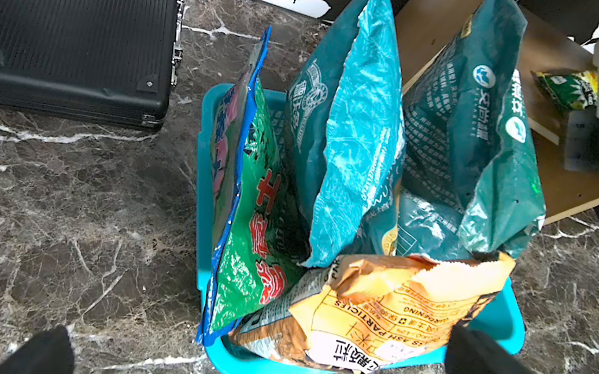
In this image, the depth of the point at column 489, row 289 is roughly 28.2 cm.
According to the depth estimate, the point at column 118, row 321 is 37.2 cm from the camera.
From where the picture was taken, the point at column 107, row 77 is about 38.9 cm away.
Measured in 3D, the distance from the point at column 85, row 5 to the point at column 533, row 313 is 71.7 cm.
